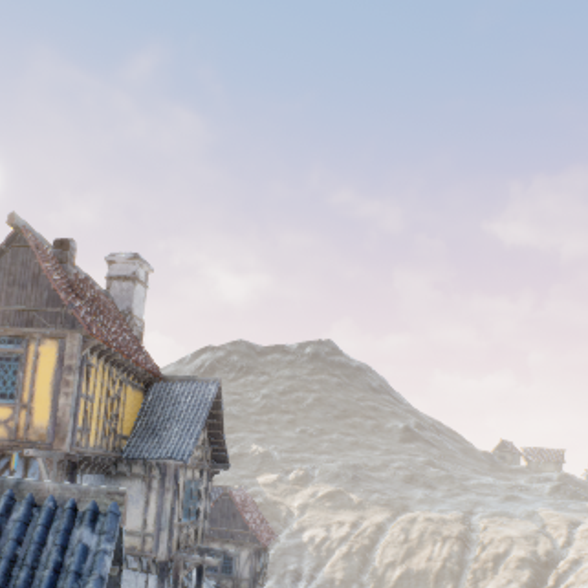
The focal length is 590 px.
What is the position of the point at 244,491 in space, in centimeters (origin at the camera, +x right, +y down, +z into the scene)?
(-333, 1334, 3732)

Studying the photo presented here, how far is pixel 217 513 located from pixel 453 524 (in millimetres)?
45653

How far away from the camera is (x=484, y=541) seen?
212ft

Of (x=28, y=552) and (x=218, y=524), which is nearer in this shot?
(x=28, y=552)

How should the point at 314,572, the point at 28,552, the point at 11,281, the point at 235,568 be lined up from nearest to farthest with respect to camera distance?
1. the point at 28,552
2. the point at 11,281
3. the point at 235,568
4. the point at 314,572

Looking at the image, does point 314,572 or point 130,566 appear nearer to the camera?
point 130,566

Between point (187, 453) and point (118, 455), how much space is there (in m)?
2.18

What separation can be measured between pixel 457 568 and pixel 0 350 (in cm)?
5758

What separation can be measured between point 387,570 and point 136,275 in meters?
49.9

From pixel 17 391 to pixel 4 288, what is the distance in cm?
293

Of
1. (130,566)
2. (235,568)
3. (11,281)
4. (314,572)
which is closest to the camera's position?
(11,281)

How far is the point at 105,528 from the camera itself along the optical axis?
4358 millimetres

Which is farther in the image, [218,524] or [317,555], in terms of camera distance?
[317,555]

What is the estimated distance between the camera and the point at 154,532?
16.6 meters

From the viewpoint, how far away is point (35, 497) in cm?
450

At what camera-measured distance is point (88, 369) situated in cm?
1493

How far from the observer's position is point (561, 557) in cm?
6254

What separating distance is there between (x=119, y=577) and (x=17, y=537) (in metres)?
1.21

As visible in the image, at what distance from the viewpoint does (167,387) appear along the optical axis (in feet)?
65.7

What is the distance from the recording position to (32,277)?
49.8ft

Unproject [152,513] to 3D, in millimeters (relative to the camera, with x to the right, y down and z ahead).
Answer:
(-4371, 6878, 16853)

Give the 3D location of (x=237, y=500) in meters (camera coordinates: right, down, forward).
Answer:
(-3.34, 12.22, 32.56)

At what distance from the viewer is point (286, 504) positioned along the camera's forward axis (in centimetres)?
7549
